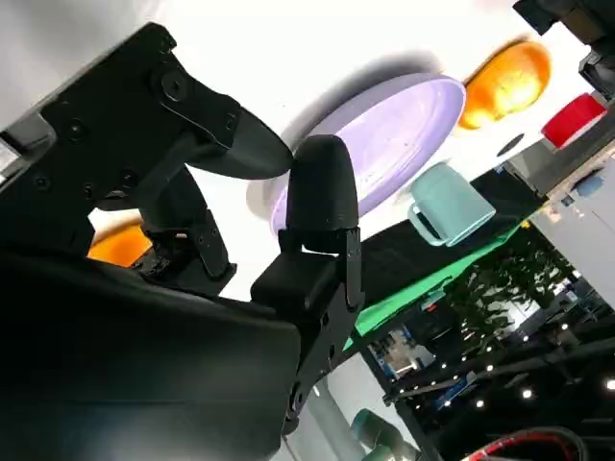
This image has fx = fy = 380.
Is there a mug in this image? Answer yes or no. Yes
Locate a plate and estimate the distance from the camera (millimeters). (394, 134), 345 mm
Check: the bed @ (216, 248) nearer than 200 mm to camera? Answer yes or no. The camera can't see the bed from here.
